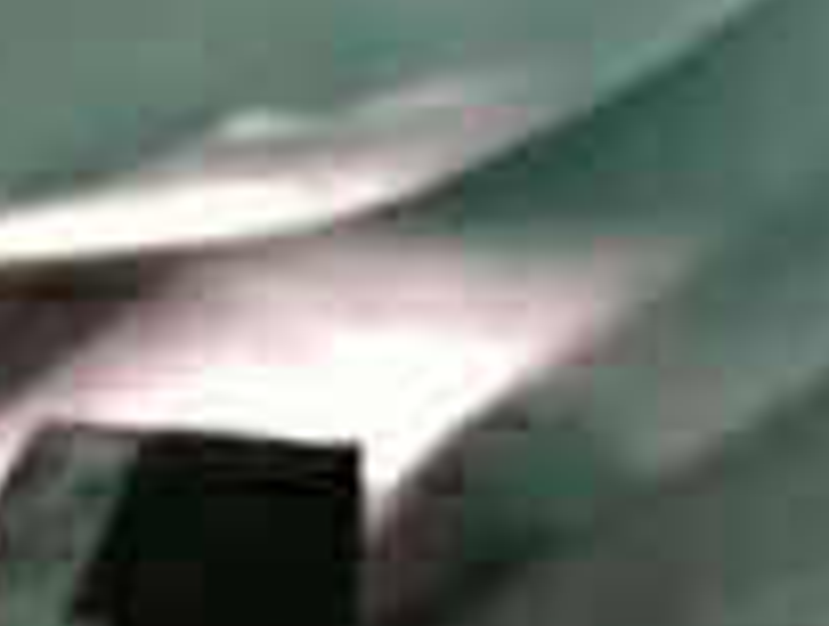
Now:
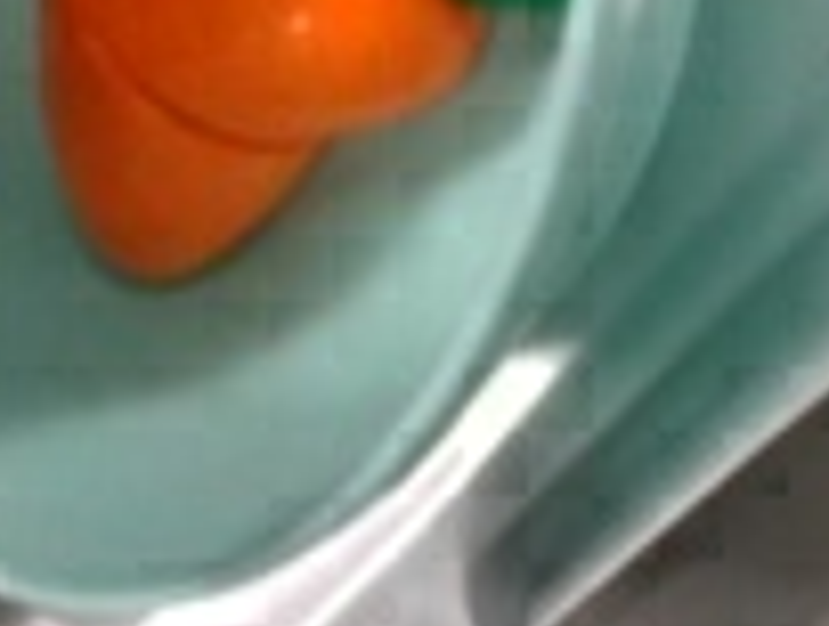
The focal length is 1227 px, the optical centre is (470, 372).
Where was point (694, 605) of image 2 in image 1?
out of view
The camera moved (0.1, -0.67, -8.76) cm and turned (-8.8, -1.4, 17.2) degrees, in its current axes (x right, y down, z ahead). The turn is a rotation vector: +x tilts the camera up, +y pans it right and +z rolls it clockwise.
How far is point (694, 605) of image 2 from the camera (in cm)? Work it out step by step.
Match in image 1: out of view, so can't triangulate
Depth ≈ 21.9 cm
